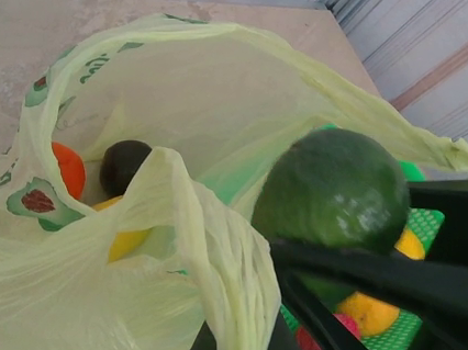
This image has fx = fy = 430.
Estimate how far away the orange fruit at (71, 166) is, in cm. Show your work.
Actual size ≈ 5.1 cm
Edges: (64, 145), (82, 197)
Size in pixels = sqrt((82 - 64)^2 + (197 - 145)^2) = 55 px
Depth = focal length * actual size / size in pixels = 430 * 5.1 / 55 = 39.9 cm
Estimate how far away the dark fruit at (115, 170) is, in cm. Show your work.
Actual size ≈ 5.9 cm
Edges: (103, 190), (134, 141)
Size in pixels = sqrt((134 - 103)^2 + (190 - 141)^2) = 58 px
Depth = focal length * actual size / size in pixels = 430 * 5.9 / 58 = 43.7 cm
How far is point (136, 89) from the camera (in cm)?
53.6
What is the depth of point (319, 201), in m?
0.155
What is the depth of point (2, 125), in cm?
43.5
